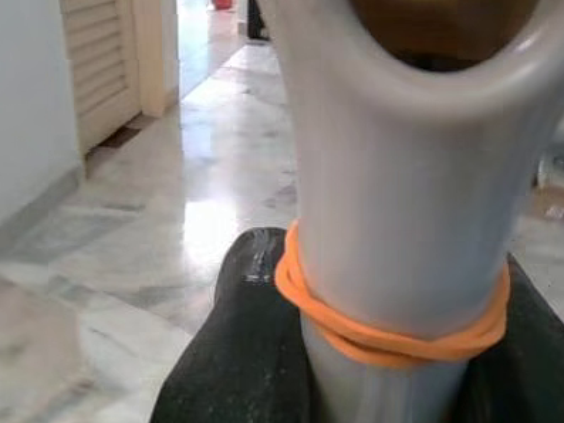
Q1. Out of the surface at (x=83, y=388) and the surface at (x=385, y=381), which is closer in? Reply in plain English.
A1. It looks like the surface at (x=385, y=381) is nearer.

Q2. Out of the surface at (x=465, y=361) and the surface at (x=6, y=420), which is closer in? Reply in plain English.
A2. It looks like the surface at (x=465, y=361) is nearer.

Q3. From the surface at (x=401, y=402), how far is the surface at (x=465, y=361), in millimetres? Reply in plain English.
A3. Looks like 9 millimeters.

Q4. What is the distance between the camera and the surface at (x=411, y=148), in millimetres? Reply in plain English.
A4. It's 57 millimeters away.

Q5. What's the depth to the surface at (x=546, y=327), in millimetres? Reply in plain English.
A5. Depth: 71 millimeters.

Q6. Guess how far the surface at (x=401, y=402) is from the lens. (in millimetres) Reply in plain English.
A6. About 65 millimeters.

